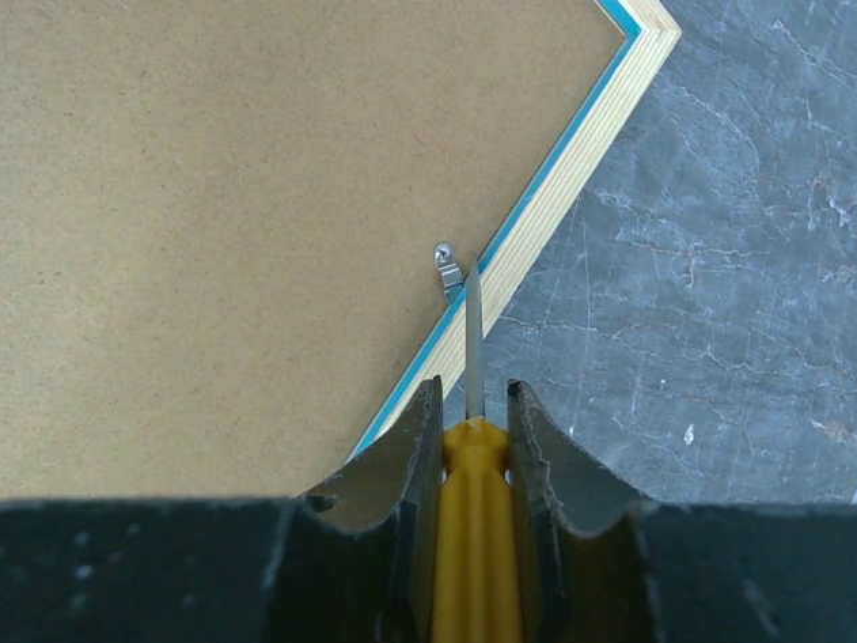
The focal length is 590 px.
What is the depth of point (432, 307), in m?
0.215
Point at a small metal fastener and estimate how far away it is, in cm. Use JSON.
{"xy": [450, 271], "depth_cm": 21.5}
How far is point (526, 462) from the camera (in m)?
0.092
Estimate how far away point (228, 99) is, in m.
0.178
